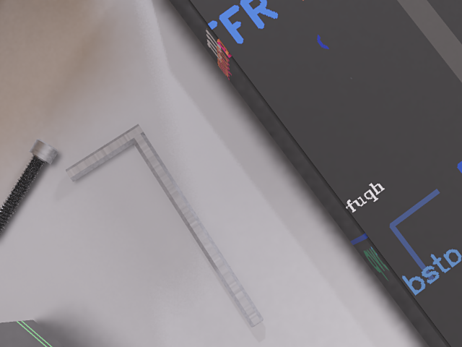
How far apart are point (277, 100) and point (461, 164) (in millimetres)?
66

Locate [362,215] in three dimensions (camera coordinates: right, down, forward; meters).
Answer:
(0.045, 0.014, 0.318)

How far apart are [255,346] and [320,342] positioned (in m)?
0.02

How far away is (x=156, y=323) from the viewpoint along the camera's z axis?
0.35 m

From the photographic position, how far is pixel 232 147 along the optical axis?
0.36 metres

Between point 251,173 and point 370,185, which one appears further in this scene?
point 251,173

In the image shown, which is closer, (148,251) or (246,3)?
(246,3)

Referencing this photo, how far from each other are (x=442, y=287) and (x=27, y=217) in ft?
0.51

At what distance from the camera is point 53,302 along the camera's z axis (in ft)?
1.15

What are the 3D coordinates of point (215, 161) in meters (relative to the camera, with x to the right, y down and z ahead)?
(-0.006, -0.005, 0.357)

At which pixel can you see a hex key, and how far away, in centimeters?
(179, 205), 35.0 centimeters

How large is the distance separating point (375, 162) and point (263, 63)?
0.05 metres

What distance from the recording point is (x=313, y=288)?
350 millimetres

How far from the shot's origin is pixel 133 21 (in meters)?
0.36

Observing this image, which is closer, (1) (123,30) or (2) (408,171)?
(2) (408,171)

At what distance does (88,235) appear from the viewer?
13.90 inches

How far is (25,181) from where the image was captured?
349 mm

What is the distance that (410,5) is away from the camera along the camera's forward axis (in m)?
0.33
